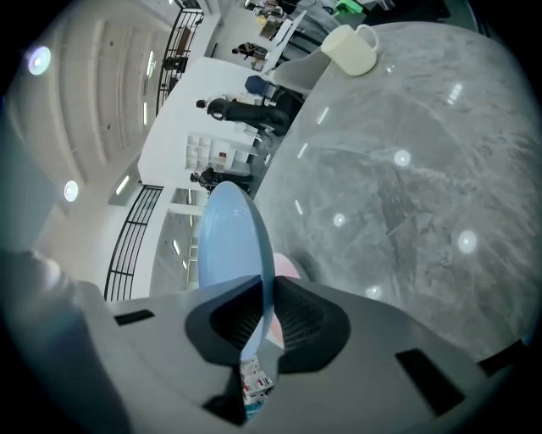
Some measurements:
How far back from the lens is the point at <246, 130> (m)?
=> About 2.890m.
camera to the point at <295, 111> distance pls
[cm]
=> About 94.1cm.
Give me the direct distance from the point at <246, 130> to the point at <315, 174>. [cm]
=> About 336.3cm.
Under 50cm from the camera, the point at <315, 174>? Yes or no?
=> Yes.
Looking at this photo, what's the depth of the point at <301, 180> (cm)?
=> About 34.4cm.
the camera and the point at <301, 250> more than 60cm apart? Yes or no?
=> No.
